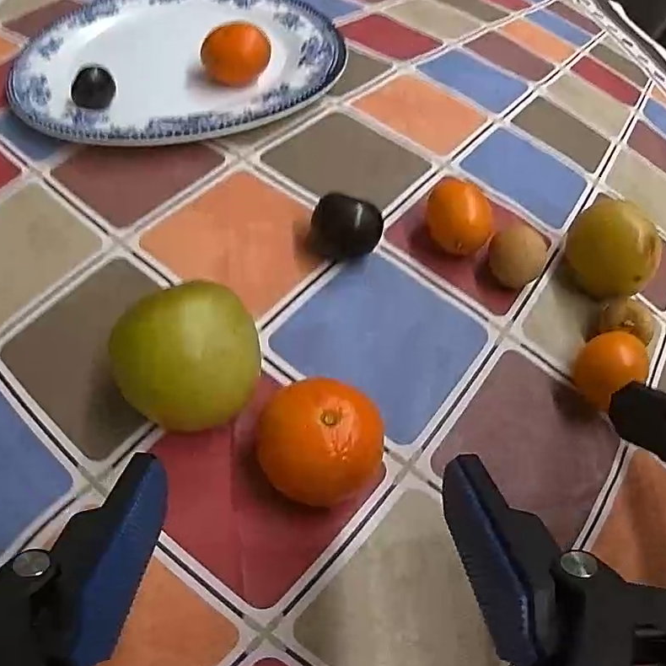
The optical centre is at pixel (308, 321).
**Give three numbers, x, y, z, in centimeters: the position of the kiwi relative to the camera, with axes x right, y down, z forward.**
(9.0, -3.1, 20.7)

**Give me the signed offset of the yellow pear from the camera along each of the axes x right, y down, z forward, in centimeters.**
(13.6, -3.6, 19.8)

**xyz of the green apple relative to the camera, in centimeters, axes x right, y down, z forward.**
(-3.4, 1.0, 14.2)

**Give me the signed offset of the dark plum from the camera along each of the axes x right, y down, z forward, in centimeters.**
(-11.5, -13.1, 24.1)

